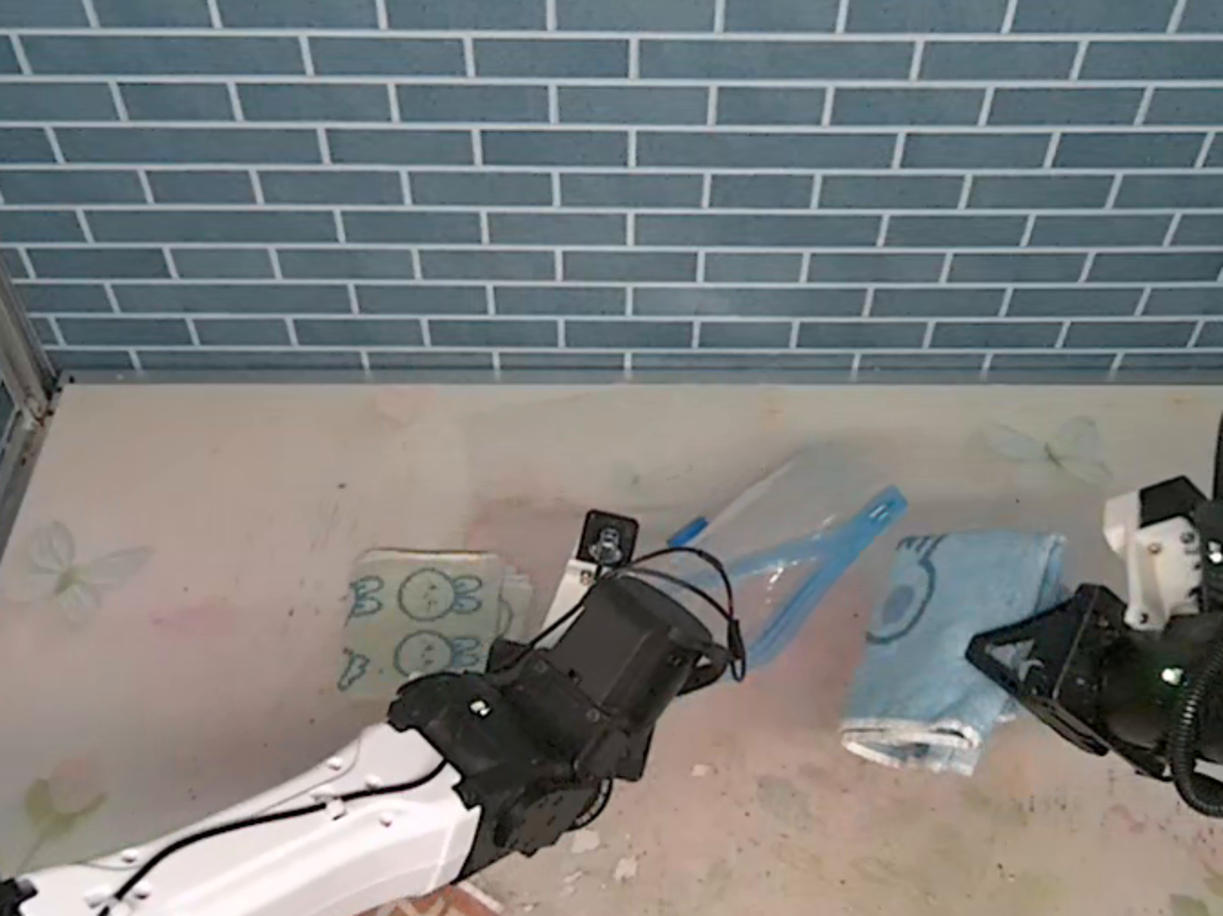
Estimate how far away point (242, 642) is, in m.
1.06
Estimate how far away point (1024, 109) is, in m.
1.06
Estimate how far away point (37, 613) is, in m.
1.08
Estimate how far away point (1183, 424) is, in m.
1.23
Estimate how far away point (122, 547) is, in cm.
111.6
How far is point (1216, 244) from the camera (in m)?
1.16
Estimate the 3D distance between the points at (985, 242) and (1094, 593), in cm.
57.2
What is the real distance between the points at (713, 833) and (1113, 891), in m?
0.28
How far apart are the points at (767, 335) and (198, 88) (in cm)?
53.0
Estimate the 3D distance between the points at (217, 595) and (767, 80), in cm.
59.8
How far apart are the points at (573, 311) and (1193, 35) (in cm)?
54.8
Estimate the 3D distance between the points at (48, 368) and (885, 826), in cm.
86.5
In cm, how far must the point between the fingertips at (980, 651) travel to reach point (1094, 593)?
11.3
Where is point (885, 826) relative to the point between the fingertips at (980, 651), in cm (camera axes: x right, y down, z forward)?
-1.4, 14.8, 20.2
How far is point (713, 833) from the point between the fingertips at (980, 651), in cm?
28.5
